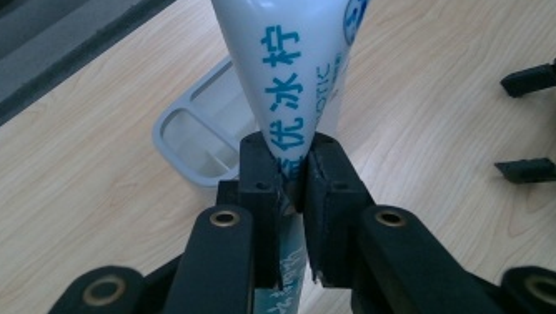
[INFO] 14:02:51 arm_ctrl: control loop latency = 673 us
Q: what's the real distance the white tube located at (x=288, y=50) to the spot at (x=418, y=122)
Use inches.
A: 12.8
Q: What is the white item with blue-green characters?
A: It is a squeezable tube that looks like toothpaste.
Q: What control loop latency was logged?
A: 673 us
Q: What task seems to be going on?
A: A gripper is holding a toothpaste-like tube above a table, seemingly to pick it up or place it.
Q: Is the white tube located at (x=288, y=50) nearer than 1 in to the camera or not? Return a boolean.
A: false
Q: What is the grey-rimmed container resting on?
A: A light wood-grain surface
